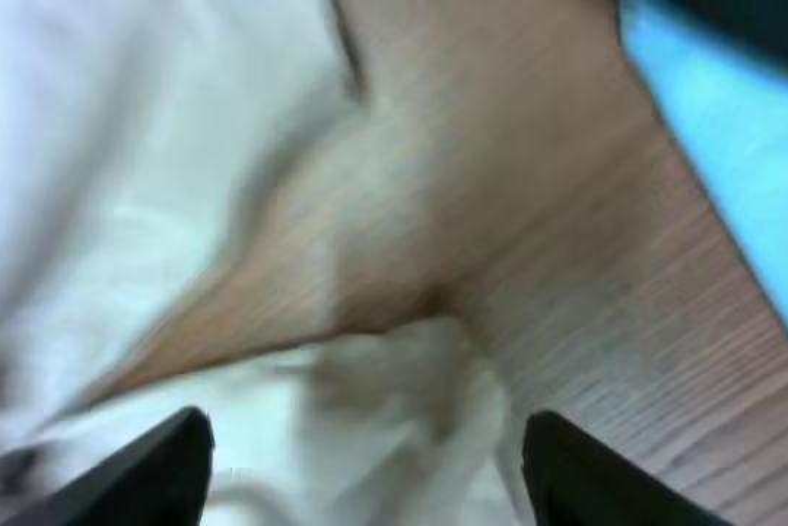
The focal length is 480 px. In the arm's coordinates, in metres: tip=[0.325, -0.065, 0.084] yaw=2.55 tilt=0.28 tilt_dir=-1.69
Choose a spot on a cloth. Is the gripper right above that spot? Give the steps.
Cloth: at (747, 110)
Spot straight below the gripper: (397, 311)
Gap right in the image ≈ 0.111 m
Gap up in the image ≈ 0.072 m
Image right, in the arm's axes = (cos(yaw), sin(yaw)) = (cos(2.55), sin(2.55)) = (-0.830, 0.558)
Image up, in the arm's axes = (-sin(yaw), cos(yaw)) = (-0.558, -0.830)
Move = gap right · image right + gap up · image up = 0.111 · (-0.830, 0.558) + 0.072 · (-0.558, -0.830) = (-0.132, 0.002) m
Goal = tip + move = (0.325, -0.065) + (-0.132, 0.002) = (0.193, -0.063) m
Length of the move = √((-0.132)² + 0.002²) = 0.132 m
Lined up (within 0.02 m)? 0.132 ≥ 0.02, so no
